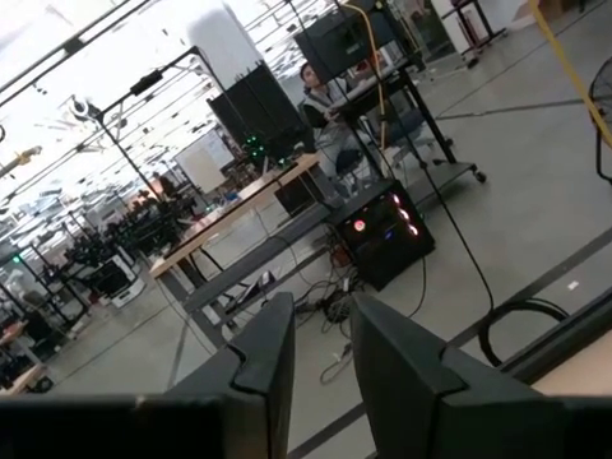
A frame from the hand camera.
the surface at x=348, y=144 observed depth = 306.3 cm
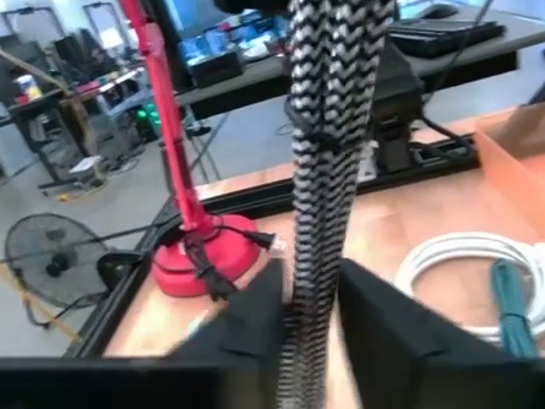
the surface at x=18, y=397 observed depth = 3.6 cm
